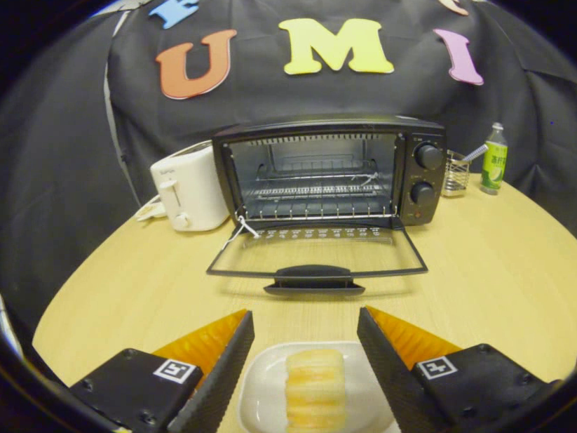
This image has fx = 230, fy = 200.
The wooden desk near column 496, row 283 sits 19.3 cm from the camera.
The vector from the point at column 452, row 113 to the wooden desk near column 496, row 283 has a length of 66.6 cm.
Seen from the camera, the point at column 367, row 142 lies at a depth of 44.6 cm.
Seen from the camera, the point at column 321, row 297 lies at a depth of 24.6 cm.
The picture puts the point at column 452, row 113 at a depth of 54.2 cm.
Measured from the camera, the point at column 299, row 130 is 27.4 cm away.
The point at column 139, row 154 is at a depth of 71.4 cm.
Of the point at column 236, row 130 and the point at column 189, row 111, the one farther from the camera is the point at column 189, row 111.
